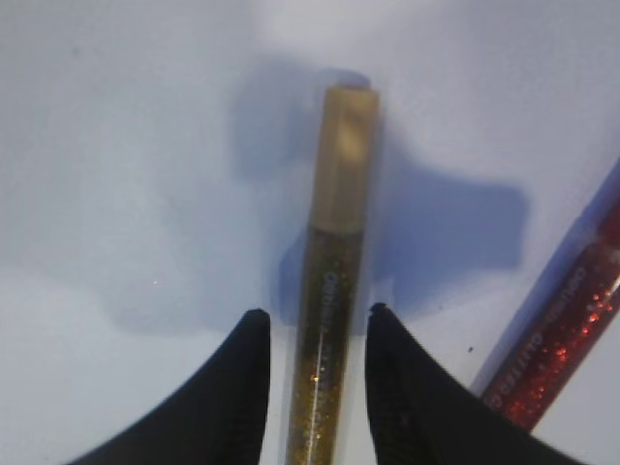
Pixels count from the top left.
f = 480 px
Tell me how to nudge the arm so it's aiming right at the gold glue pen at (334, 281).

right by 0.1 inches, up by 0.6 inches

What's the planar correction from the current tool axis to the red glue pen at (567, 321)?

right by 2.4 inches, up by 0.2 inches

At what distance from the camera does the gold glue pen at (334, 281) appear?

4.6 inches

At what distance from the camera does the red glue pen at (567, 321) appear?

4.7 inches

